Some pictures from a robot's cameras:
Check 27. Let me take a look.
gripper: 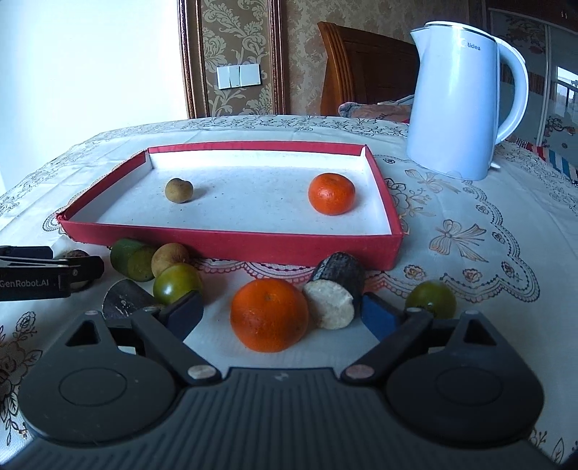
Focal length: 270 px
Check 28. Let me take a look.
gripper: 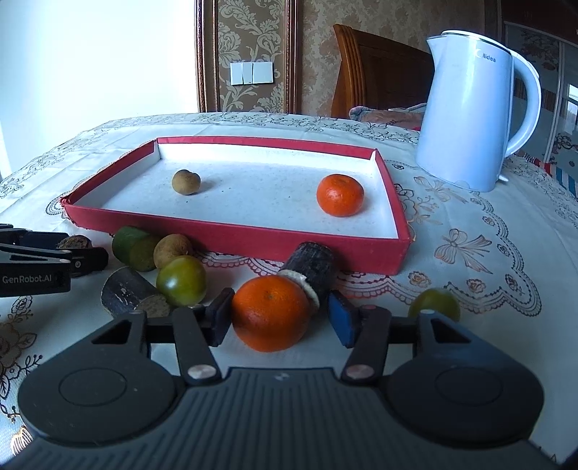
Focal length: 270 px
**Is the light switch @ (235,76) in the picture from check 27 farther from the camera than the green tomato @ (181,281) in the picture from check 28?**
yes

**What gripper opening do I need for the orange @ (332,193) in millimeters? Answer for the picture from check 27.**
44 millimeters

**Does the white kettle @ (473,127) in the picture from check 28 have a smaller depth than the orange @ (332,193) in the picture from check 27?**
no

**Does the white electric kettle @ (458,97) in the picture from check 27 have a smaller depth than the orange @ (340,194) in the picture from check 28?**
no

